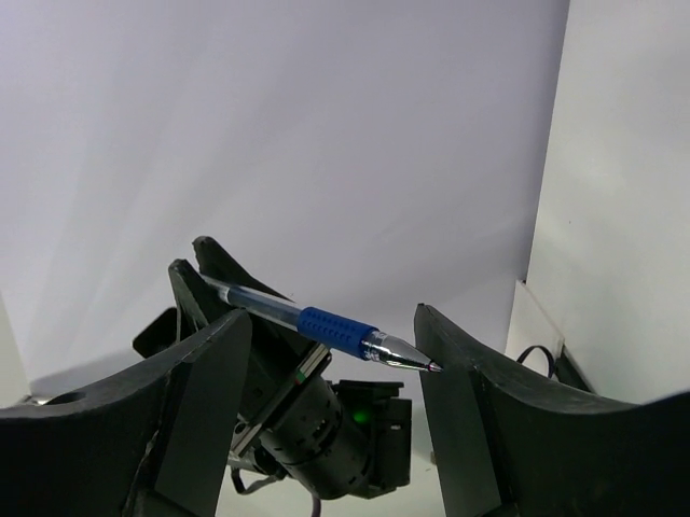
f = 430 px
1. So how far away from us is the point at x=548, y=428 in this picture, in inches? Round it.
2
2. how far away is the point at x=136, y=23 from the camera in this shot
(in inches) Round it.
22
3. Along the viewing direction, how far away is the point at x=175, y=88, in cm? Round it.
60
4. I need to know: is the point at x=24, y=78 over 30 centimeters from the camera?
Yes.
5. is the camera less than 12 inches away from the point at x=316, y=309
Yes.
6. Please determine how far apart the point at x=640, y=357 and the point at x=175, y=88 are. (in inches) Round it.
25
